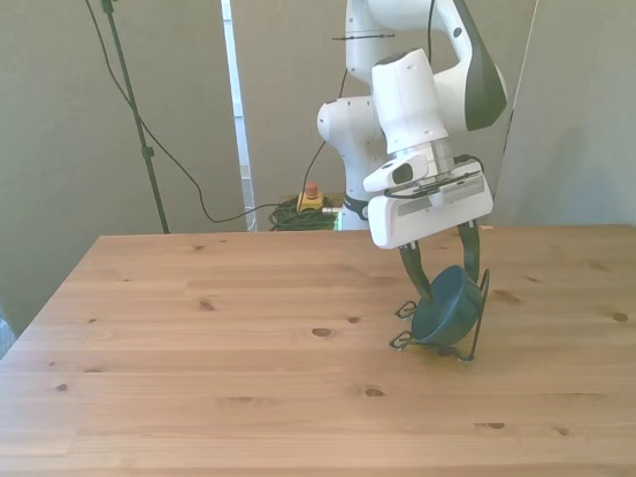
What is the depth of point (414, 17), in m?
0.734
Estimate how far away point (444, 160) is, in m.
0.610
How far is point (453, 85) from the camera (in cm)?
64.5
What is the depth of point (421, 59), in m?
0.596
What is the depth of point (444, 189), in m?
0.646
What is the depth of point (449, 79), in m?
0.651
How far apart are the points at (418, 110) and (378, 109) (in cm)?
5.6
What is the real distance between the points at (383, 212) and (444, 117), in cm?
18.5
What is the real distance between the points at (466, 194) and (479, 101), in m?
0.129
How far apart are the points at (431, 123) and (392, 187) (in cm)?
10.2
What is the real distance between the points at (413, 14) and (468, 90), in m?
0.190
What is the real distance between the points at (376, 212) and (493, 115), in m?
0.228
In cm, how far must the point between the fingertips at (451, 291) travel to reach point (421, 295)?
5.0
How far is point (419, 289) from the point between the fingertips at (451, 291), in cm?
5.6
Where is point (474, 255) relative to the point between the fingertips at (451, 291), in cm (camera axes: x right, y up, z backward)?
3.4, 5.3, 0.1
